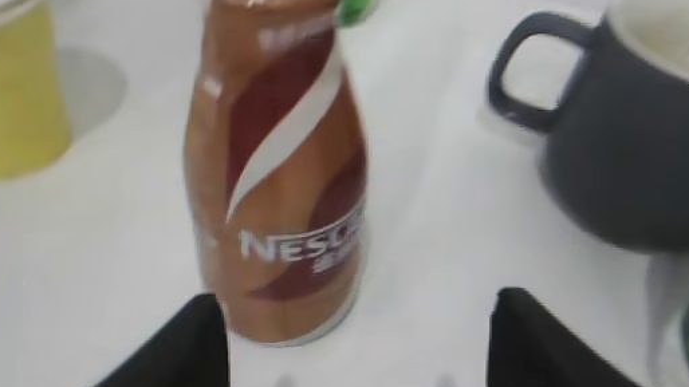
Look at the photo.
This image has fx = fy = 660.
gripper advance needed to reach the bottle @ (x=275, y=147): 4 centimeters
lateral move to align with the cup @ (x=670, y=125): right 10 centimeters
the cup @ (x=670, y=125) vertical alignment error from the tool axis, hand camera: up 1 centimeter
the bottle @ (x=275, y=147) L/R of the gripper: left
